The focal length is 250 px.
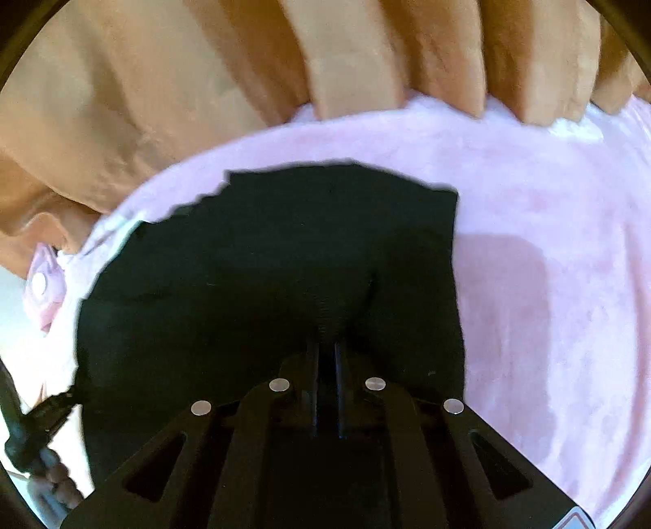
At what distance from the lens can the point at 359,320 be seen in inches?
4.81

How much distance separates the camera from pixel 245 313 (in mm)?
136

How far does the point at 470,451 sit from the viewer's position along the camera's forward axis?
0.146ft

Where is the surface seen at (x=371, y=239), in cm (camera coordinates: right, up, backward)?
(2.6, 1.7, -13.8)

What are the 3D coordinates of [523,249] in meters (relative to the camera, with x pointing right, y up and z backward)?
(0.121, 0.012, -0.117)

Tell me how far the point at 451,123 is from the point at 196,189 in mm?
255

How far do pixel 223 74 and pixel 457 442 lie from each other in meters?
0.27

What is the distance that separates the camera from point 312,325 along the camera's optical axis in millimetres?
124

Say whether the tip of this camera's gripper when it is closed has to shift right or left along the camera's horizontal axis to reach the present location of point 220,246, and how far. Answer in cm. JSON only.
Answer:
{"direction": "left", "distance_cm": 7.4}

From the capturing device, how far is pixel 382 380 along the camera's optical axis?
0.262 ft

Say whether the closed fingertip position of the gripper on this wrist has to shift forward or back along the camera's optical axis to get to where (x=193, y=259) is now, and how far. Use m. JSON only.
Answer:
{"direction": "forward", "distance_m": 0.035}

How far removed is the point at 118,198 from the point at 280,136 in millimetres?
249

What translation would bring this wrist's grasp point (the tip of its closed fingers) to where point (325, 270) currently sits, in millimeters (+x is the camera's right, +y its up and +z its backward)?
(-1, 36, -6)

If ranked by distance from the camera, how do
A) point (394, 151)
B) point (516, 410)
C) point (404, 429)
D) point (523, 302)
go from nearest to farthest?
point (404, 429) → point (516, 410) → point (523, 302) → point (394, 151)

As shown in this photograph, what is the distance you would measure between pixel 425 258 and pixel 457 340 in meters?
0.05

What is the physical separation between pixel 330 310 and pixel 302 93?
223 millimetres

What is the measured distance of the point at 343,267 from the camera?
13.4cm

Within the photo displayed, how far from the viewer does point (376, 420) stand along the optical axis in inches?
2.59

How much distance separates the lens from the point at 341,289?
0.13 m

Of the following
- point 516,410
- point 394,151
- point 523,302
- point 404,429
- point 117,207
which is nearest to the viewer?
point 404,429

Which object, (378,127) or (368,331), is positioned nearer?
(368,331)

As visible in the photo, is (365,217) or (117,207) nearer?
(365,217)

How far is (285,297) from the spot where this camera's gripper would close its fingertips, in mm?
31

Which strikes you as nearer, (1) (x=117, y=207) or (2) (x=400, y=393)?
(2) (x=400, y=393)

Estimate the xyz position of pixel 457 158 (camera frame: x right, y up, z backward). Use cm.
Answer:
(10.0, 8.4, -15.8)

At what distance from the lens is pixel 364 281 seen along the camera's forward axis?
128 millimetres

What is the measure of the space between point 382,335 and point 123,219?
0.36 meters
